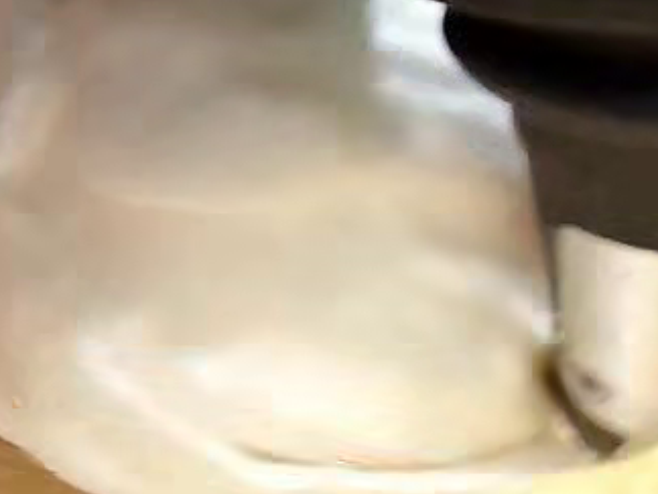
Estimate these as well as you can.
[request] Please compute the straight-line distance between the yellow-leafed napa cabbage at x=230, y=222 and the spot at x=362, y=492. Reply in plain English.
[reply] Straight-line distance, the yellow-leafed napa cabbage at x=230, y=222 to the spot at x=362, y=492: 39 mm.
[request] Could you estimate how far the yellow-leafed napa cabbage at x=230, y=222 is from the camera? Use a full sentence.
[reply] In camera coordinates, the yellow-leafed napa cabbage at x=230, y=222 has a depth of 69 mm.
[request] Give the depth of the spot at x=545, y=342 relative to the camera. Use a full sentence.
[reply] From where the picture was taken, the spot at x=545, y=342 is about 80 mm away.
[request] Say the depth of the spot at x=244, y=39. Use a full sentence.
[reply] The photo places the spot at x=244, y=39 at a depth of 67 mm.
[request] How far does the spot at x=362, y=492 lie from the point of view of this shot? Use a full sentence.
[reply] The distance from the camera to the spot at x=362, y=492 is 82 mm.
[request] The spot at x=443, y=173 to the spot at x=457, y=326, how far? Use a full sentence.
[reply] The distance from the spot at x=443, y=173 to the spot at x=457, y=326 is 18 mm.
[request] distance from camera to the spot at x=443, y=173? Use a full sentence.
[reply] The spot at x=443, y=173 sits 70 mm from the camera.
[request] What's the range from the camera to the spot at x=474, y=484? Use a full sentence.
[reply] The photo places the spot at x=474, y=484 at a depth of 85 mm.
